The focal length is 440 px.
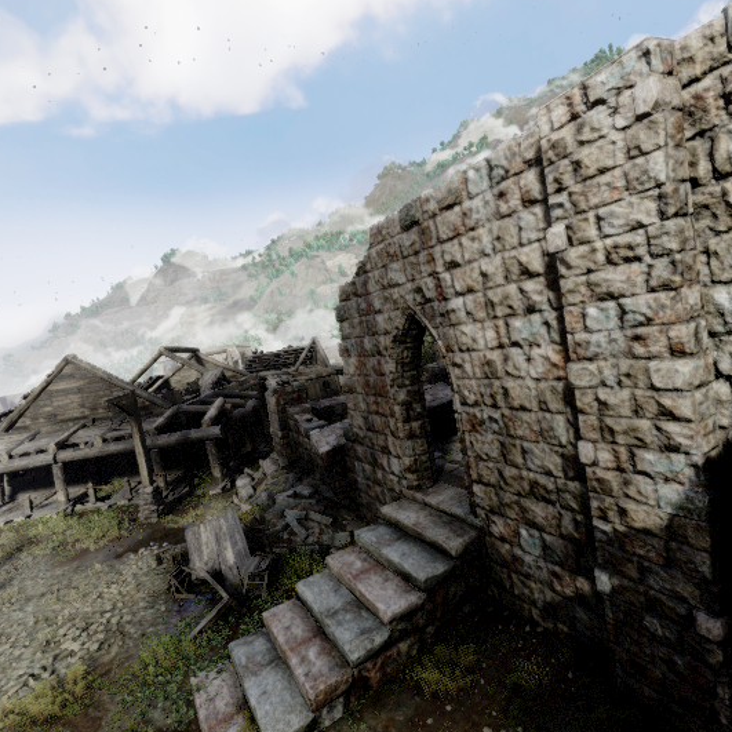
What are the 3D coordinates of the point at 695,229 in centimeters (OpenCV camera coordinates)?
(321, -134, 448)

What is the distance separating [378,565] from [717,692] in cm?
506

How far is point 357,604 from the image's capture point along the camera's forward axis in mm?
7878

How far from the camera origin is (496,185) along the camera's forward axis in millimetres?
6420

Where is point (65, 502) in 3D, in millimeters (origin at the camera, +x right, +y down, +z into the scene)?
(-12575, 5698, 17831)

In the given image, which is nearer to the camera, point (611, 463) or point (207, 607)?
point (611, 463)

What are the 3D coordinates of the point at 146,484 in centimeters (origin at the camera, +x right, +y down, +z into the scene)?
(-800, 431, 1568)

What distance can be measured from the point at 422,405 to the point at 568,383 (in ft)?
15.1

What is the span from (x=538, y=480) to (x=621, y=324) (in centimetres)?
289

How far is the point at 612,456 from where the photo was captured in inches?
209

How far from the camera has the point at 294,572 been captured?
1070 centimetres

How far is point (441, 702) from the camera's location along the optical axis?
648 centimetres

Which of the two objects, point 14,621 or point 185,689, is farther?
point 14,621

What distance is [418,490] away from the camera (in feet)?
32.5

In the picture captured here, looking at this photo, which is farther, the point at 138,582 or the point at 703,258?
the point at 138,582

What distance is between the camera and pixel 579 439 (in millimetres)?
6067

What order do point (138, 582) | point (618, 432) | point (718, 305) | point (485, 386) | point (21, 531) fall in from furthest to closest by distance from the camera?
point (21, 531) → point (138, 582) → point (485, 386) → point (618, 432) → point (718, 305)

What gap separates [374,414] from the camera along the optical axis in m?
10.8

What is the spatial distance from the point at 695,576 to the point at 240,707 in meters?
6.70

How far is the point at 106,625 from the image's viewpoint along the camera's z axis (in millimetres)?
9734

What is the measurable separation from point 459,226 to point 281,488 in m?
11.7

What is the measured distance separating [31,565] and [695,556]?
55.7 ft

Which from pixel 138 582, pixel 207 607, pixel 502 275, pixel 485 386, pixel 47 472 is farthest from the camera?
pixel 47 472
